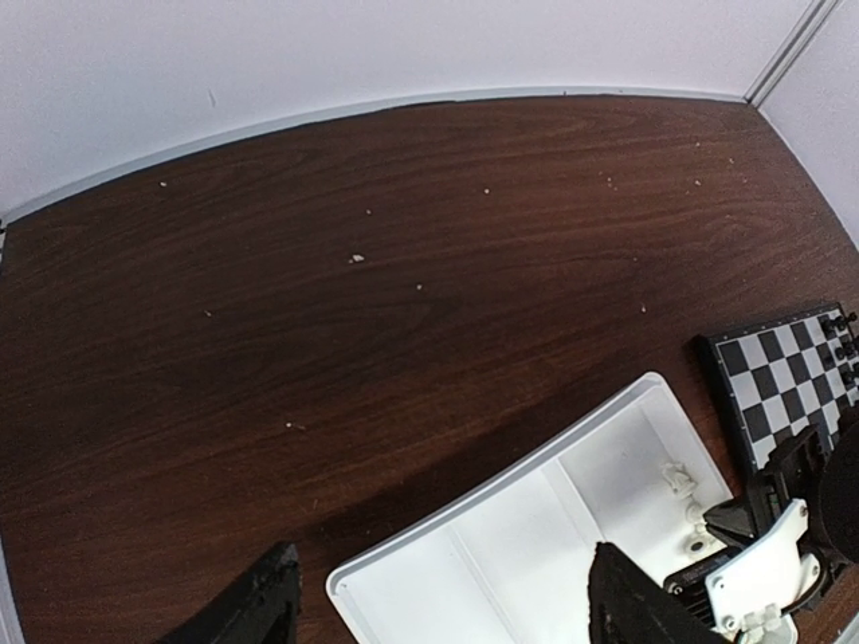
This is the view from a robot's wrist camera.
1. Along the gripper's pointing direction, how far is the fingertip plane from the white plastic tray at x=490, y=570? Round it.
5 inches.
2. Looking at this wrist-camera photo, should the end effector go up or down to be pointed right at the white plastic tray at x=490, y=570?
Down.
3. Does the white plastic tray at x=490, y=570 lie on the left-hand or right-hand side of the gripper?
Right.
